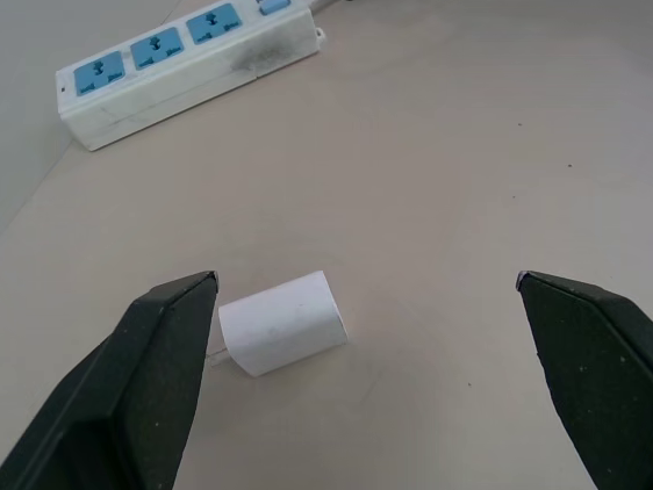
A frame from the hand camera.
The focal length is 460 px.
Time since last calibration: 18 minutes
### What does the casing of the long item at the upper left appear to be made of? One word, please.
Plastic

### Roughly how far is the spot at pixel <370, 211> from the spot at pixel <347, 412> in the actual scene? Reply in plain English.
A string stretched from the spot at pixel <370, 211> to the spot at pixel <347, 412> would measure 10.1 centimetres.

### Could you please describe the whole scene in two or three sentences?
Two dark gripper fingers reach in from the lower left and lower right over a plain, pale surface. A small white object with a rounded body lies near the left finger, and a white power strip with blue sockets sits at the upper left. A few tiny dark specks are scattered on the surface.

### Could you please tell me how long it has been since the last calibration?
It has been 18 minutes since the last calibration.

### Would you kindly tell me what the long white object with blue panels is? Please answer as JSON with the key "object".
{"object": "power strip"}

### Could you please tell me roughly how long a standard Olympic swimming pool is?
A standard Olympic swimming pool is 50 metres long.

